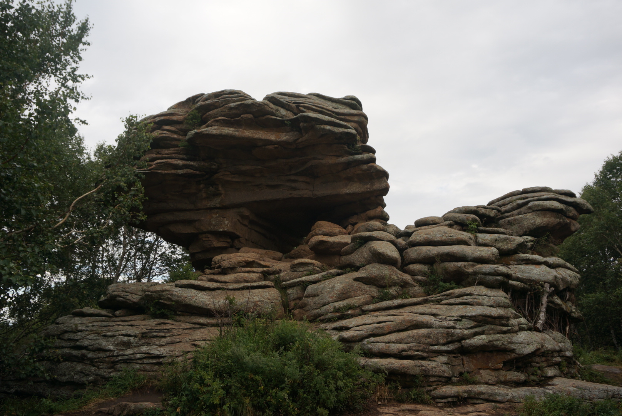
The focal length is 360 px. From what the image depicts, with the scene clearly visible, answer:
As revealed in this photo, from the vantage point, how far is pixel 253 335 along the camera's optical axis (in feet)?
31.4

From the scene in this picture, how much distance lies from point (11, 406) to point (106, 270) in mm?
14733

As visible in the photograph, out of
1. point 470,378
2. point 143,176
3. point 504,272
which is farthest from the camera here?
point 143,176

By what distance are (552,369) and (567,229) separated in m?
7.31

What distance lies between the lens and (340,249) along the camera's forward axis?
1538 cm

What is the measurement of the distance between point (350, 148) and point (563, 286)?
10.1m

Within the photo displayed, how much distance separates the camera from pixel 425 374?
9109mm

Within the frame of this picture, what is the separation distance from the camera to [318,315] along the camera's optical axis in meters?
12.3

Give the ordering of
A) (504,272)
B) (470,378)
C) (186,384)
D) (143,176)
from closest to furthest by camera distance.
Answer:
1. (186,384)
2. (470,378)
3. (504,272)
4. (143,176)

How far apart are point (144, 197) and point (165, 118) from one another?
4452 mm

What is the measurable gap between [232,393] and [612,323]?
25.0 meters

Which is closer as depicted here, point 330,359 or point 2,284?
point 330,359

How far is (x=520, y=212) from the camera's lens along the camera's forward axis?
15.7 metres

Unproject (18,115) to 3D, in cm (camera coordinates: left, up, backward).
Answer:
(866, 273, -1074)

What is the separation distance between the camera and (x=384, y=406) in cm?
845

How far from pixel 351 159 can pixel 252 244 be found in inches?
253

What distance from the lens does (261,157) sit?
16.9 m

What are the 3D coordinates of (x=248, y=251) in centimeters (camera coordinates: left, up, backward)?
(289, -202, -1688)

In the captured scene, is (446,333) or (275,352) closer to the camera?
(275,352)

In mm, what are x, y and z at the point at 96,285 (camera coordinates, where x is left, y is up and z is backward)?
(12613, -4536, -21312)

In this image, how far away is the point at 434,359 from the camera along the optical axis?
373 inches

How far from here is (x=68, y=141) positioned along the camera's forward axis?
66.7 ft

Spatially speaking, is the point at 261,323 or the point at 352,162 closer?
the point at 261,323
